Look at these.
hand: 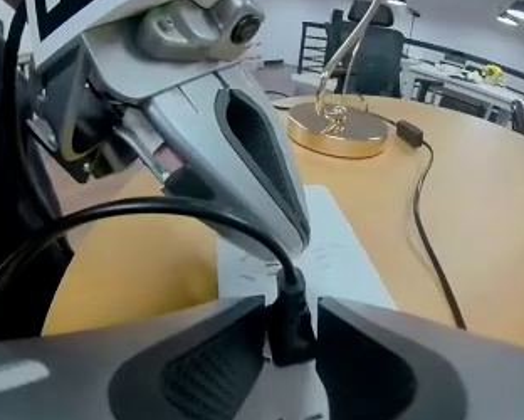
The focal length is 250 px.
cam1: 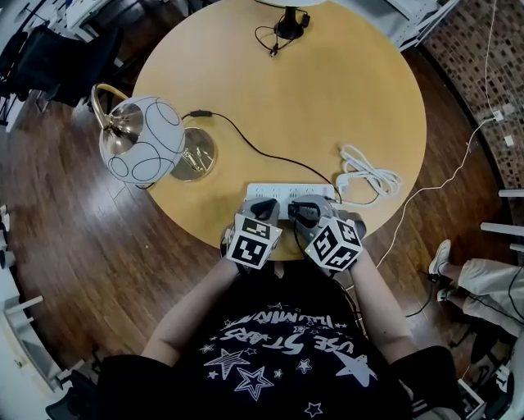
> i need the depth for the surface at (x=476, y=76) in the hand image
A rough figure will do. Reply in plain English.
The camera sees the surface at (x=476, y=76) in the hand image at a depth of 119 cm.
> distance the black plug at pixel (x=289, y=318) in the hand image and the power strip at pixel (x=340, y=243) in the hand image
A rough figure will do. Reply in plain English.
The black plug at pixel (x=289, y=318) in the hand image and the power strip at pixel (x=340, y=243) in the hand image are 9 cm apart.
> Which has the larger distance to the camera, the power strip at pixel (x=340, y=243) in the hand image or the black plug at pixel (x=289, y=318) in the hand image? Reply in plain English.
Measured from the camera, the farther of the power strip at pixel (x=340, y=243) in the hand image and the black plug at pixel (x=289, y=318) in the hand image is the power strip.
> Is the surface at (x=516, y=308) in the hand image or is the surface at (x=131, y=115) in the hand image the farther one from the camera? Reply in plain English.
Between the surface at (x=516, y=308) in the hand image and the surface at (x=131, y=115) in the hand image, the greater distance from the camera belongs to the surface at (x=516, y=308) in the hand image.
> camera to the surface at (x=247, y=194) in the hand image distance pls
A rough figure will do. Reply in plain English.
As far as I can tell, the surface at (x=247, y=194) in the hand image is 11 cm from the camera.
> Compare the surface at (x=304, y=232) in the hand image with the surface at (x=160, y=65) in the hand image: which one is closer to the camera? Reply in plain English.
In the comparison between the surface at (x=304, y=232) in the hand image and the surface at (x=160, y=65) in the hand image, the closer to the camera is the surface at (x=160, y=65) in the hand image.
